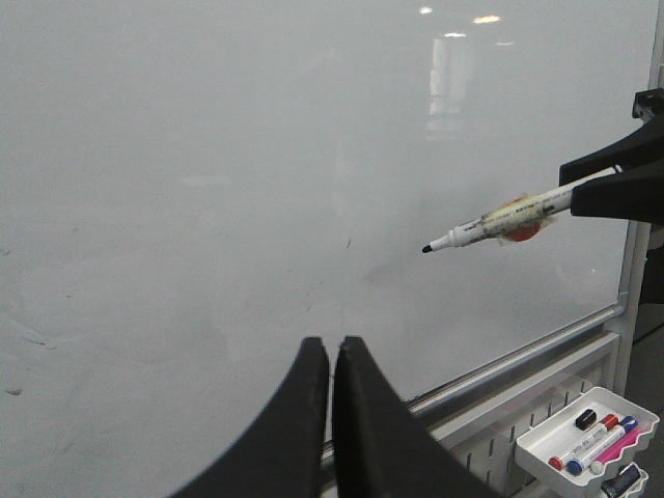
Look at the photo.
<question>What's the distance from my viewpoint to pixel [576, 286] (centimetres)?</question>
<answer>61.8</answer>
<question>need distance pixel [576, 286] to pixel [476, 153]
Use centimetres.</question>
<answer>27.4</answer>
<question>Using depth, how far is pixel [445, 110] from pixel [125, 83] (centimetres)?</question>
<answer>24.7</answer>
